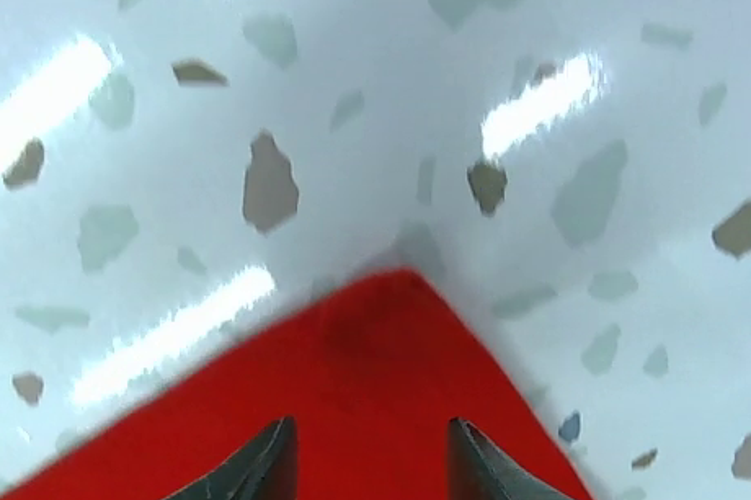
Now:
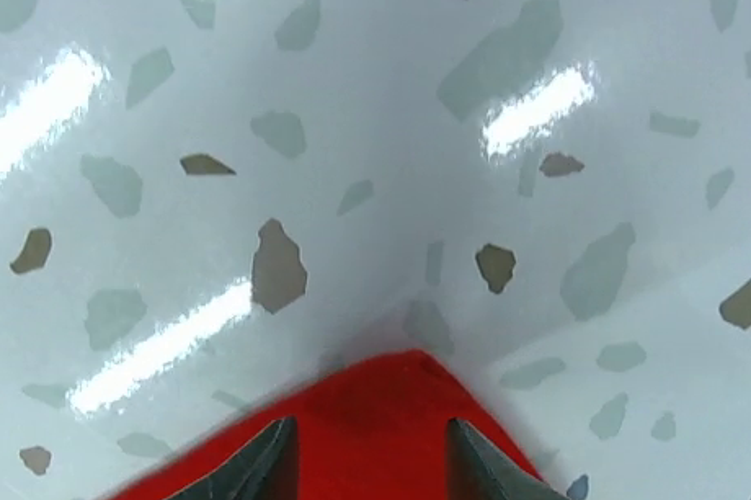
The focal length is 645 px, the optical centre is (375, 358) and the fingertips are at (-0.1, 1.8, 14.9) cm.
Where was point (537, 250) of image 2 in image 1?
[529, 170]
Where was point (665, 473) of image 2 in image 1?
[657, 412]
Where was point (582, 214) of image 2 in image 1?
[573, 132]
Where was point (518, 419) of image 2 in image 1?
[509, 350]
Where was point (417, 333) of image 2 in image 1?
[408, 252]
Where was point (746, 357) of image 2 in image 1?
[739, 289]
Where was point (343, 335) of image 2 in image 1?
[335, 256]
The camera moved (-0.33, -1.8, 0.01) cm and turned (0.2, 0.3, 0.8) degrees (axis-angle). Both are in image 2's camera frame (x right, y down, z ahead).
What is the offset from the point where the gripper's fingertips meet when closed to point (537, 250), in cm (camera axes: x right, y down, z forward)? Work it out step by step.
Same point in image 1: (529, 170)
Lens distortion: small
Without the rotation = (529, 170) rotated by (-0.2, -0.3, -0.8) degrees = (523, 171)
Parallax in y = 171 - 250 = -79 px
Pixels from centre = 171 - 358 = -187 px
Depth = (focal length * move down - pixels from centre * move ahead) / parallax = (645 * (-1.8) - (-187) * 0.01) / (-79) = (-1161 - (-1.87)) / (-79) = -1159.13 / (-79) = 14.7 cm
Right of the camera = (x - centre x) * depth / focal length = (537 - 375) * 14.7 / 645 = 3.7 cm
Down from the camera = (y - centre y) * depth / focal length = (250 - 358) * 14.7 / 645 = -2.5 cm
From the fingertips = (right, down, depth) - fingertips = (3.7, -2.5, 14.7) - (-0.1, 1.8, 14.9) = (3.8, -4.3, -0.2) cm
Between the fingers? no
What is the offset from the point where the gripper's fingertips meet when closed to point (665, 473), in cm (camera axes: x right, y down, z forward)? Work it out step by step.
Same point in image 1: (657, 412)
Lens distortion: small
Without the rotation = (657, 412) rotated by (-0.2, -0.3, -0.8) degrees = (654, 410)
Parallax in y = 410 - 473 = -63 px
Pixels from centre = 410 - 358 = 52 px
Depth = (focal length * move down - pixels from centre * move ahead) / parallax = (645 * (-1.8) - 52 * 0.01) / (-63) = (-1161 - 0.52) / (-63) = -1161.52 / (-63) = 18.4 cm
Right of the camera = (x - centre x) * depth / focal length = (665 - 375) * 18.4 / 645 = 8.3 cm
Down from the camera = (y - centre y) * depth / focal length = (473 - 358) * 18.4 / 645 = 3.3 cm
From the fingertips = (right, down, depth) - fingertips = (8.3, 3.3, 18.4) - (-0.1, 1.8, 14.9) = (8.4, 1.5, 3.5) cm
Between the fingers? no
